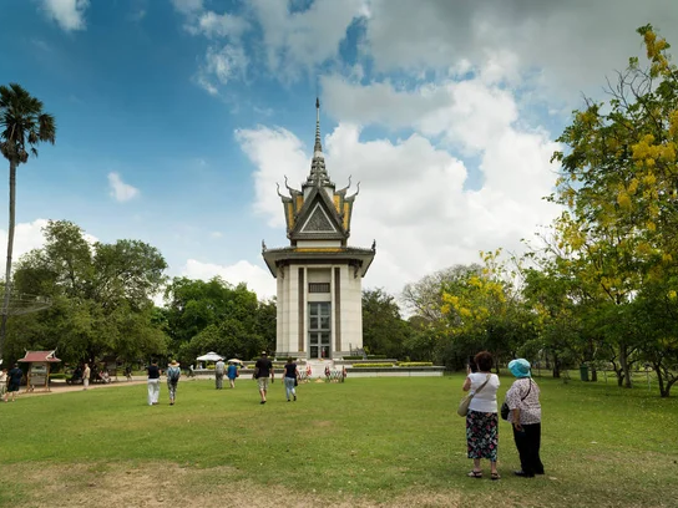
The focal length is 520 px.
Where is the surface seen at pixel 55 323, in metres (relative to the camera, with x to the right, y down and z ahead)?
(-20.20, 4.93, 36.58)

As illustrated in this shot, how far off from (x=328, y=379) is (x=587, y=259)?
51.6ft

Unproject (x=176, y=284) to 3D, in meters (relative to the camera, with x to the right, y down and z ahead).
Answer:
(-23.97, 4.50, 75.91)

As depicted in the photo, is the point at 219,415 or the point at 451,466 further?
the point at 219,415

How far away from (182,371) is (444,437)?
51.2 meters

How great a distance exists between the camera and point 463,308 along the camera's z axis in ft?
122

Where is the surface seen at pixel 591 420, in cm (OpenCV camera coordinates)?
(613, 404, 1267)

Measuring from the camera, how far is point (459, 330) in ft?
125

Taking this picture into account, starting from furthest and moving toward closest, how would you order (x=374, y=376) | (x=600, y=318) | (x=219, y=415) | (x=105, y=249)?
(x=105, y=249)
(x=374, y=376)
(x=600, y=318)
(x=219, y=415)

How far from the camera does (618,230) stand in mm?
12663

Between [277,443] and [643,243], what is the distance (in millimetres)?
9639

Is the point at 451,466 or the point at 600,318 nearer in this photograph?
the point at 451,466

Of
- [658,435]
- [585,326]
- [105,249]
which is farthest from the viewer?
[105,249]

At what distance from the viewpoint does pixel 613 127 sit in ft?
43.5

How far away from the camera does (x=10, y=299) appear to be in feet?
92.0

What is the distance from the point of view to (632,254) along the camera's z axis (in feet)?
53.1

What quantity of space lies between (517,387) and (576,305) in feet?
67.0

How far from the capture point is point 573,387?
24130mm

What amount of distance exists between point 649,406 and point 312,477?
518 inches

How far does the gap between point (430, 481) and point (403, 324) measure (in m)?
52.0

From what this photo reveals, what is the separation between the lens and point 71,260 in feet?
131

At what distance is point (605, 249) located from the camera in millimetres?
18027

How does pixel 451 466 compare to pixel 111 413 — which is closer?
pixel 451 466
